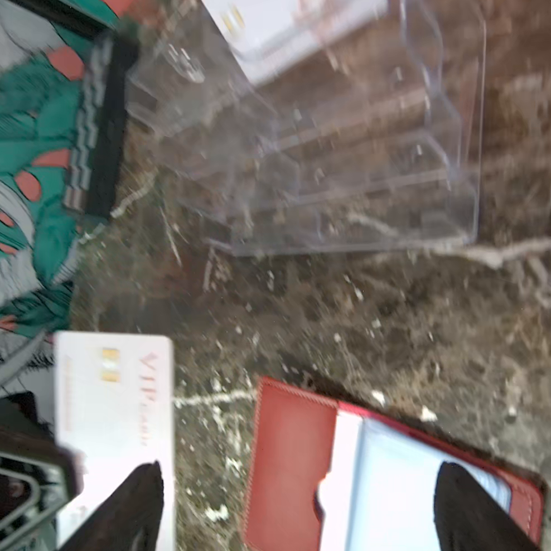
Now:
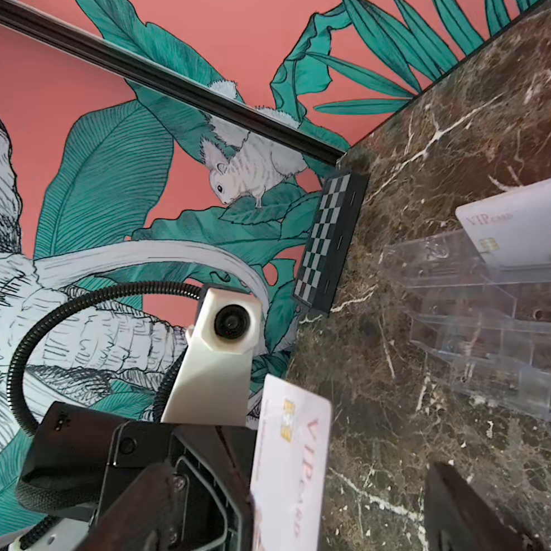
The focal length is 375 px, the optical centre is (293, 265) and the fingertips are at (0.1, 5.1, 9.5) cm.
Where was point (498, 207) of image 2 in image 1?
out of view
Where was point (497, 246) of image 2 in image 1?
[241, 18]
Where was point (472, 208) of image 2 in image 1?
out of view
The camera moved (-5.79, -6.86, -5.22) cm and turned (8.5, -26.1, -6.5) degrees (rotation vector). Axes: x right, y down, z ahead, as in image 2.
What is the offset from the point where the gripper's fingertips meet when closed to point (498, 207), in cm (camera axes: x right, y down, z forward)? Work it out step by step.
Match in image 1: out of view, so can't triangulate
Depth by eye ≈ 21.7 cm
Right of the camera ≈ 11.9 cm
Down from the camera ≈ -3.2 cm
From the fingertips = (right, down, depth) - fingertips = (11.9, -3.2, 21.7) - (0.1, 5.1, 9.5) = (11.8, -8.3, 12.2) cm
If I closed now, would that point be between the fingertips? no
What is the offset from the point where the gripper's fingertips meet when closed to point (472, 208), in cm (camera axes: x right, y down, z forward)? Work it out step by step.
Match in image 1: out of view, so can't triangulate
Depth by eye ≈ 23.3 cm
Right of the camera ≈ 11.1 cm
Down from the camera ≈ -3.3 cm
From the fingertips = (right, down, depth) - fingertips = (11.1, -3.3, 23.3) - (0.1, 5.1, 9.5) = (11.0, -8.4, 13.8) cm
If I closed now, would that point be between the fingertips? no
